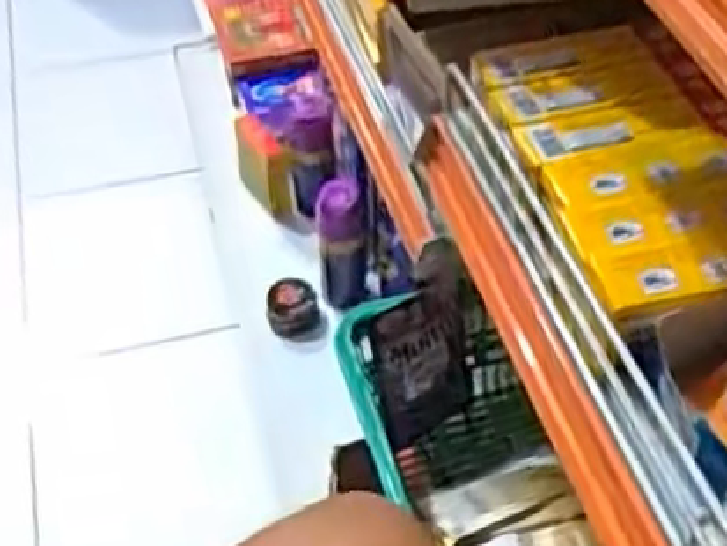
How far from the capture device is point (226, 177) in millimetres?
1452

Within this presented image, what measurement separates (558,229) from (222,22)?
1.138 metres

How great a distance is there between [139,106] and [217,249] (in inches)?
15.22

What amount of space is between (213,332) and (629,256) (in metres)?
0.941

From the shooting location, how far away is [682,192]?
20.49 inches

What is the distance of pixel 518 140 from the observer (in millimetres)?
558

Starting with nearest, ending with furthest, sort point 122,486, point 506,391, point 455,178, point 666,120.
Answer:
1. point 666,120
2. point 455,178
3. point 506,391
4. point 122,486

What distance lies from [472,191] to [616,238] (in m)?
0.130

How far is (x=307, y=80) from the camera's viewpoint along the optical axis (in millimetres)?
1438

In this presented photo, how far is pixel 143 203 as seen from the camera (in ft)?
5.195

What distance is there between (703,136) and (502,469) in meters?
0.293

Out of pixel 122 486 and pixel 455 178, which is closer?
pixel 455 178

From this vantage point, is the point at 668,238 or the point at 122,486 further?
the point at 122,486

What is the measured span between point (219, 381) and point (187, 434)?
12.6 cm

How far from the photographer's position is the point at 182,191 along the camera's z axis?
1.537 metres

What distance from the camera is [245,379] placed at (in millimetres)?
1432

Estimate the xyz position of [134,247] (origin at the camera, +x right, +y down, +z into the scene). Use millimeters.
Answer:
(-322, -38, 1609)

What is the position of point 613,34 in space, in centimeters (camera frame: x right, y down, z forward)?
(13.9, -13.3, 60.3)

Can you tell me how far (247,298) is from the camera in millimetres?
1366

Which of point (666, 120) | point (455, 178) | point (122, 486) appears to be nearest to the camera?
point (666, 120)

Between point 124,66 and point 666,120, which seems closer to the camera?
point 666,120

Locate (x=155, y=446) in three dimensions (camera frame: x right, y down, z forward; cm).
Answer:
(-28.3, 23.6, 157.9)

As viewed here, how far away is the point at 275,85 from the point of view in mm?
1471
